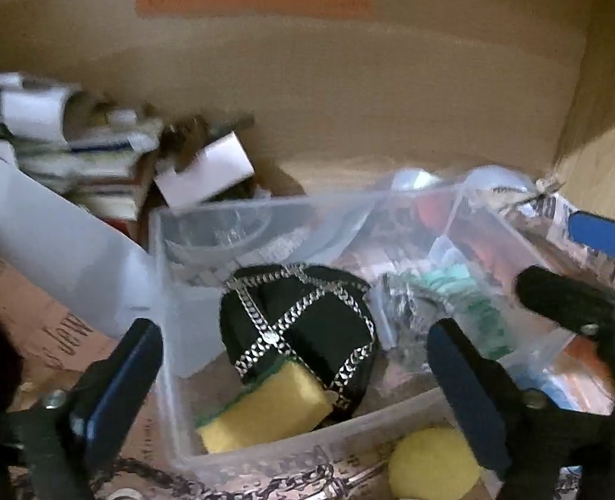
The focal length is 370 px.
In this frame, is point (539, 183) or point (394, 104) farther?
point (539, 183)

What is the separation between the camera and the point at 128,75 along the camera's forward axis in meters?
0.263

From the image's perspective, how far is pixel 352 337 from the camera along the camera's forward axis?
200 millimetres

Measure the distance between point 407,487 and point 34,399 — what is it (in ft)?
0.750

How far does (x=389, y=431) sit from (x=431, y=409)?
24 mm

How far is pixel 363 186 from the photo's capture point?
39.8 centimetres

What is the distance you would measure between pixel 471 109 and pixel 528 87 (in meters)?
0.092

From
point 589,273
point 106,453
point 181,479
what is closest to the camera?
point 106,453

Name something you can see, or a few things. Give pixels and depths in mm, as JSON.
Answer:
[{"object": "black pouch", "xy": [302, 320], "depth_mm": 208}, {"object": "bin", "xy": [176, 411], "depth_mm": 131}, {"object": "sponge", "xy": [262, 413], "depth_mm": 156}]

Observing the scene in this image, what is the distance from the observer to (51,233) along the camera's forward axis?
0.610 ft

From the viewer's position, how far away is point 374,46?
298mm

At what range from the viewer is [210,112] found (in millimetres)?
306

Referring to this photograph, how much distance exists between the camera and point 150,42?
0.823 ft

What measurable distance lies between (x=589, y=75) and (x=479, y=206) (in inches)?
11.73

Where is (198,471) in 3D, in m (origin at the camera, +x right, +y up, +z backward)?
(-0.039, -0.083, -0.114)

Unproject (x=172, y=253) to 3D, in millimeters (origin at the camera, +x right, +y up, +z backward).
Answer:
(-101, -3, -263)

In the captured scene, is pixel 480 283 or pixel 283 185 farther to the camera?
pixel 283 185

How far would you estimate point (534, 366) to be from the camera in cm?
22.4
